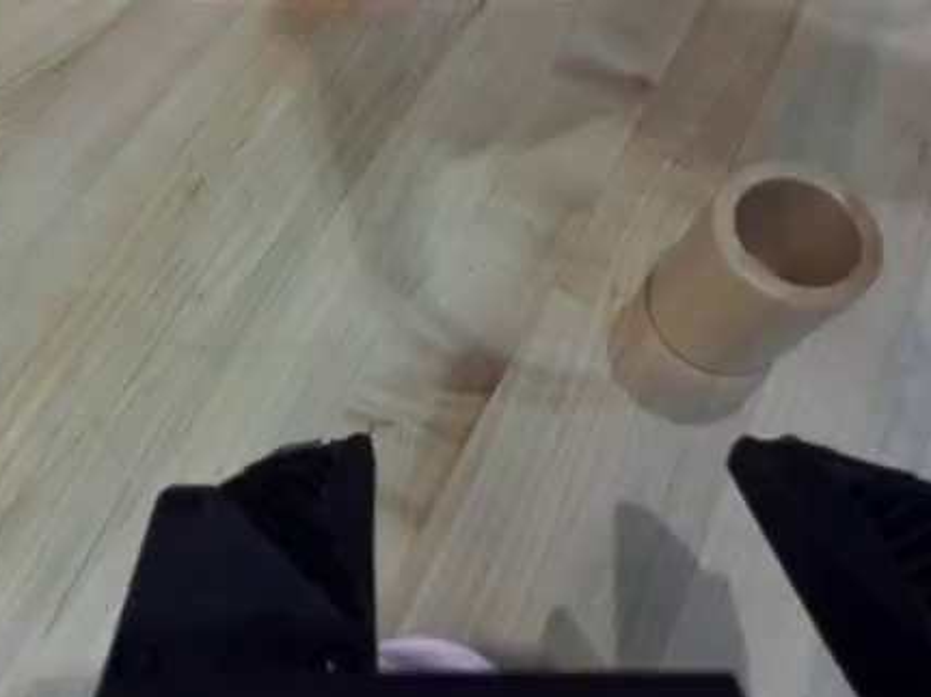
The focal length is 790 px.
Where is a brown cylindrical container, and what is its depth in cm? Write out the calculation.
Location: (711, 344)
Edge pixels: (684, 236), (793, 344)
Span in the image = √((793 - 684)² + (344 - 236)²) = 153 px
Physical span ≈ 5.4 cm
Depth = focal length × physical span / span in the image = 790 × 5.4 / 153 = 27.9 cm
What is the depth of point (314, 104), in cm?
34.5
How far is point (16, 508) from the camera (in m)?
0.271
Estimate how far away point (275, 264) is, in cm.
31.4
